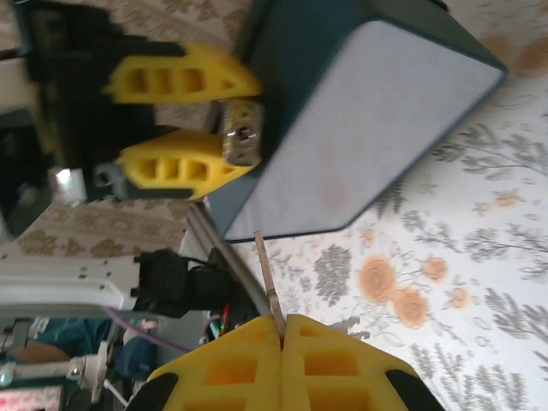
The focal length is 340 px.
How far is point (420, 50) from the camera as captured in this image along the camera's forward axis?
143mm

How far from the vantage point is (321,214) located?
0.23 metres

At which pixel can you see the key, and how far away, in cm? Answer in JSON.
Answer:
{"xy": [265, 265], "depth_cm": 9.9}

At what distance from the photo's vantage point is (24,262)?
1.324 feet

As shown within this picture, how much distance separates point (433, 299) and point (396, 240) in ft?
0.19

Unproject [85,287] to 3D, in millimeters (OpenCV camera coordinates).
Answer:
(-241, 103, 417)

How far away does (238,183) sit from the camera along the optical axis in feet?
0.63

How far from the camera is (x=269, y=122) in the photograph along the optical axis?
16.9 centimetres

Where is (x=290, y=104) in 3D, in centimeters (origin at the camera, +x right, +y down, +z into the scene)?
(0.7, -4.6, 15.5)

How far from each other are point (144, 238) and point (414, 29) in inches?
30.27

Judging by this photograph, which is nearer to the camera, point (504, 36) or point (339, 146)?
point (339, 146)

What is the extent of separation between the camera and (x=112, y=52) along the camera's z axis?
0.14 metres

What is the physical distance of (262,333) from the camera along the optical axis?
81 millimetres

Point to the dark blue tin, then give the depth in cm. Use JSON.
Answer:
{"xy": [360, 111], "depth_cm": 16.3}

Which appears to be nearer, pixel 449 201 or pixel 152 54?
pixel 152 54

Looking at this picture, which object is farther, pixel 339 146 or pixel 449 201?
pixel 449 201

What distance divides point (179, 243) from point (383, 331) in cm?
64.3

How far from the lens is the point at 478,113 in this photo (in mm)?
249

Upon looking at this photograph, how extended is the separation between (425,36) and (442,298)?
0.612ft
